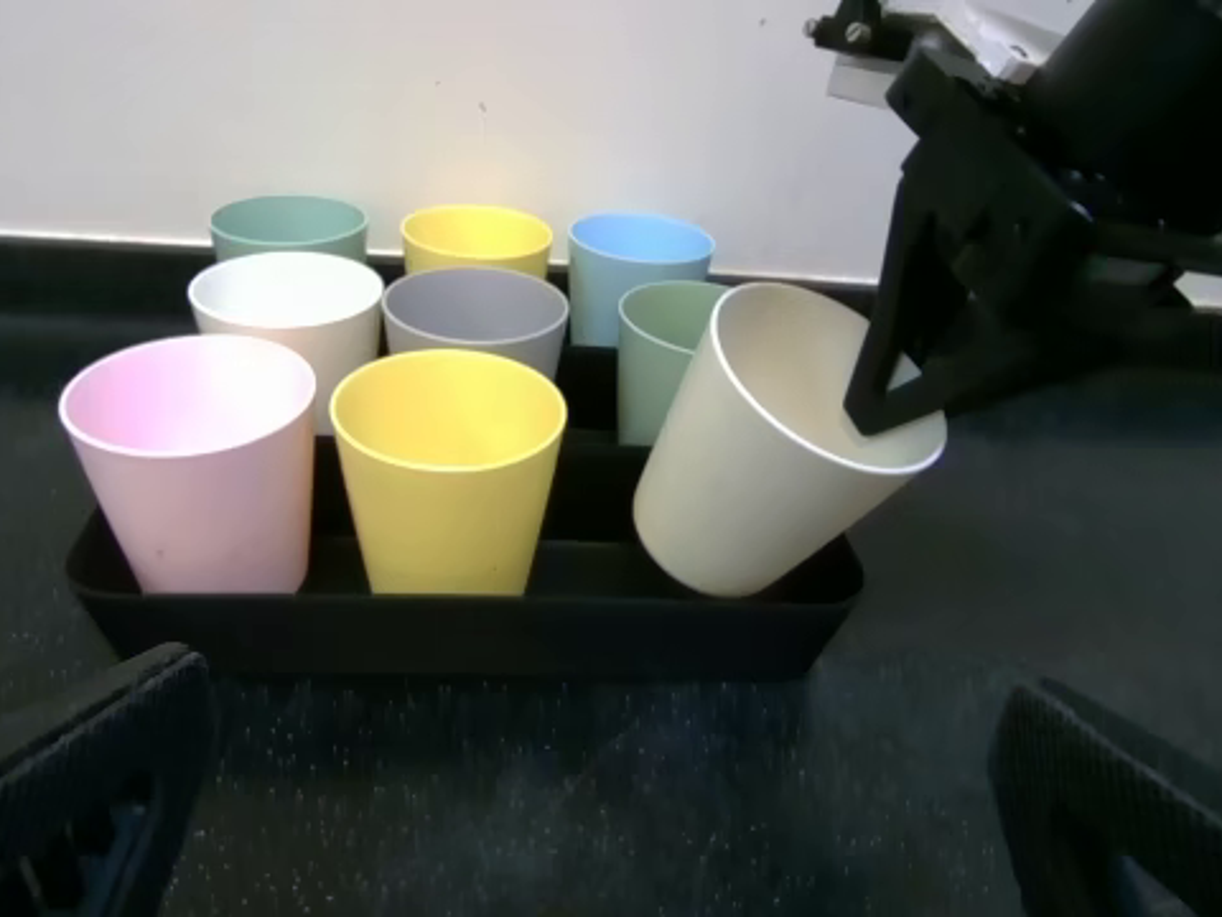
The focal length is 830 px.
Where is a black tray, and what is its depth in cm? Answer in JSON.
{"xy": [451, 632], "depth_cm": 28.5}
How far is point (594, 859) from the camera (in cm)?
24.5
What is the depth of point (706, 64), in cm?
47.1
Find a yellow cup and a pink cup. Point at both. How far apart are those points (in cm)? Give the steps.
Yellow cup: pixel (444, 469), depth ≈ 25.5 cm
Pink cup: pixel (192, 459), depth ≈ 24.8 cm
Offset across the image ≈ 7.5 cm
Depth offset = 25.5 − 24.8 = 0.7 cm
Straight-line distance = √(offset across the image² + depth offset²) = √(7.5² + 0.7²) = 7.5 cm
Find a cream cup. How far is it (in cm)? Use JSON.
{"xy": [767, 447], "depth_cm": 23.8}
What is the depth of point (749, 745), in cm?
28.5
